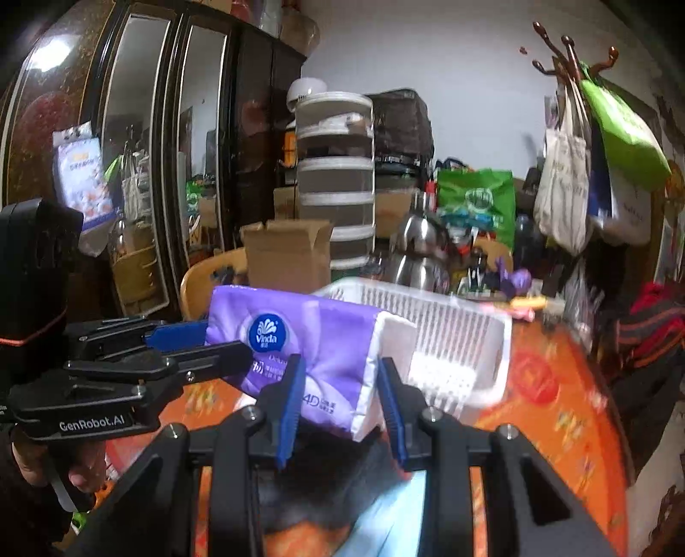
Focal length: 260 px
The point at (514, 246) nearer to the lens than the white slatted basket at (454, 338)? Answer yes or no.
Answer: no
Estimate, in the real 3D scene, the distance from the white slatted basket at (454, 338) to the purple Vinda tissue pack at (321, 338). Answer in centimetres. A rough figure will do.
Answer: 36cm
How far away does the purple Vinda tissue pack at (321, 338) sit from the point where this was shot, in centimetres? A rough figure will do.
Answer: 13cm
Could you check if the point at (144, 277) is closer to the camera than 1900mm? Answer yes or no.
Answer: yes
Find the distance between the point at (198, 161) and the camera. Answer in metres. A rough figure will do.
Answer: 2.11m
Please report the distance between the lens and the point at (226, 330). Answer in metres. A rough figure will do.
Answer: 0.15m
